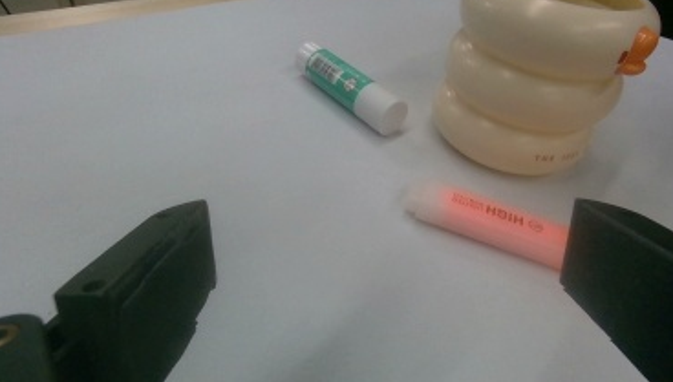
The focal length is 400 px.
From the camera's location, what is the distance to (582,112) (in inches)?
8.02

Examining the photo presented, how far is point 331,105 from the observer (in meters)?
0.280

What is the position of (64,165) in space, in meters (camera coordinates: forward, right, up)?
(0.214, -0.144, 0.014)

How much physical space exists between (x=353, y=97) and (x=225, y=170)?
9.5cm

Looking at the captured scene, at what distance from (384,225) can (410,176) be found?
0.145ft

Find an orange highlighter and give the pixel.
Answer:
(487,222)

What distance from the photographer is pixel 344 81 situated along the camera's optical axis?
265 mm

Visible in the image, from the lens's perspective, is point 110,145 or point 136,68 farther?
point 136,68

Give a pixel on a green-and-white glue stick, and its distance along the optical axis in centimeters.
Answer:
(350, 86), 26.2 centimeters

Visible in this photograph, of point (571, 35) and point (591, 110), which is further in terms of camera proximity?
point (591, 110)

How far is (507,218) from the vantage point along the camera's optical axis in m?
0.195

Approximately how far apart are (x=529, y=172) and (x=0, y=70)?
34.9 centimetres

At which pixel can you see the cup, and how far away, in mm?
(538,74), 197 mm

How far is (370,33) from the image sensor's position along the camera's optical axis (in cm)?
38.0

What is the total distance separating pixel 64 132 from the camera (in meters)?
0.234

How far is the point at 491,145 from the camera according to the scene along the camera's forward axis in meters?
0.227

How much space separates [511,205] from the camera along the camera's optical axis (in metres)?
0.223

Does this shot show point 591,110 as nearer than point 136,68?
Yes

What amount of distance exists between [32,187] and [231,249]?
0.356 ft

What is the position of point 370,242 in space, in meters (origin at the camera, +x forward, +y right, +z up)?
(0.195, 0.017, -0.025)
